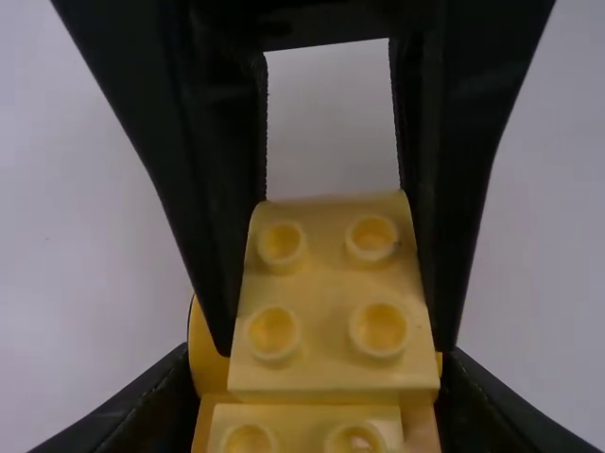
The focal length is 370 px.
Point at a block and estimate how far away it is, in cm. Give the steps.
Pixel: (333, 326)
Edges: (240, 298), (423, 298)
Size in the image = 423 − 240 = 183 px
Actual size ≈ 3.1 cm
Distance from the camera = focal length × actual size / size in the image = 370 × 3.1 / 183 = 6.3 cm
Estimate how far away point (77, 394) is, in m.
0.11
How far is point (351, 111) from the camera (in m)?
0.18
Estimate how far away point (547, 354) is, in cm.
10.3
